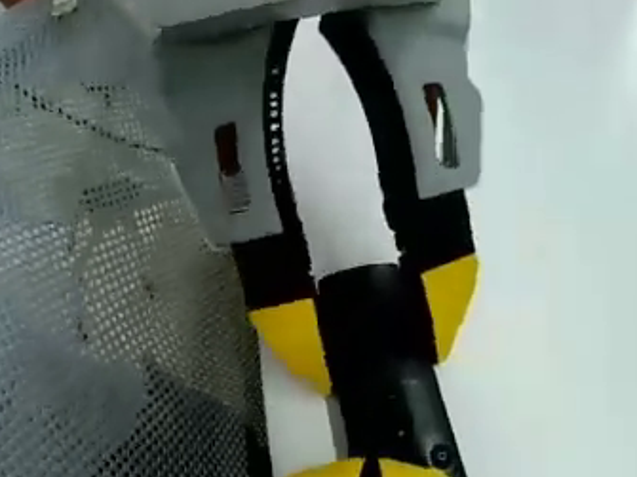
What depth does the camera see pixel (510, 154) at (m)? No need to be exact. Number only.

0.23

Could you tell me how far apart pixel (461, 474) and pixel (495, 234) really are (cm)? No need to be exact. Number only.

12

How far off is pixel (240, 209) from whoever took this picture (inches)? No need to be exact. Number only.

5

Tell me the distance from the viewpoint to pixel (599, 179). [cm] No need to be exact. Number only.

21

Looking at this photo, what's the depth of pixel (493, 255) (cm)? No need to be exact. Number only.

18

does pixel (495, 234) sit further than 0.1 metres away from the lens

Yep

